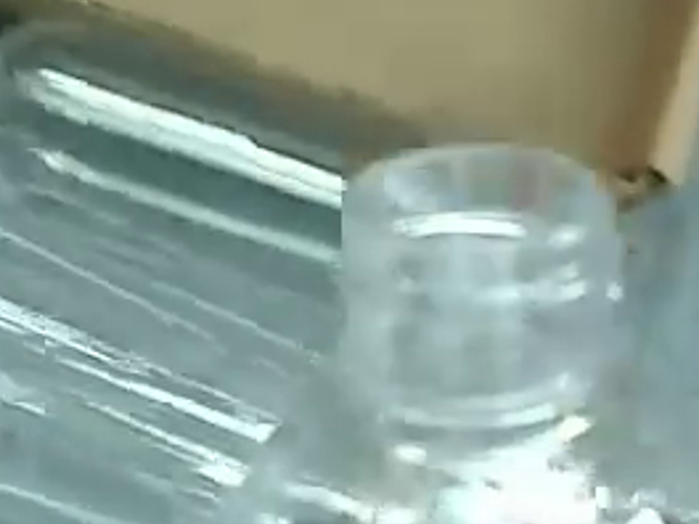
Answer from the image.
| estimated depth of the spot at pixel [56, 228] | 24.4 centimetres |
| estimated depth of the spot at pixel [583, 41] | 24.4 centimetres |
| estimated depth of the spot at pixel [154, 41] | 21.5 centimetres |
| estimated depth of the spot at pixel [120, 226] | 24.4 centimetres |
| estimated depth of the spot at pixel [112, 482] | 24.0 centimetres |
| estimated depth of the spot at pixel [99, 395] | 24.1 centimetres |
